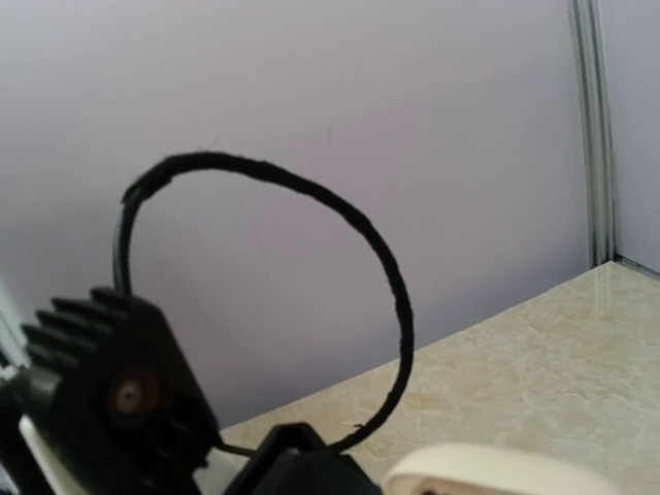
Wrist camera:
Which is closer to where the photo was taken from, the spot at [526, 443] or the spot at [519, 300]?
the spot at [526, 443]
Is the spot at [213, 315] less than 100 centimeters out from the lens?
yep
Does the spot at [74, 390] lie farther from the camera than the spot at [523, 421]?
nope
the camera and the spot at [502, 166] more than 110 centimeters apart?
nope
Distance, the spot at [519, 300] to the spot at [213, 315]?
47.0 centimeters
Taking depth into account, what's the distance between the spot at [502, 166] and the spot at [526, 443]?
38.5 centimeters
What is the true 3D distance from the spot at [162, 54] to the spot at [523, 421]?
54.3 centimeters
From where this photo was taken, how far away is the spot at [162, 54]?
52.5 centimeters
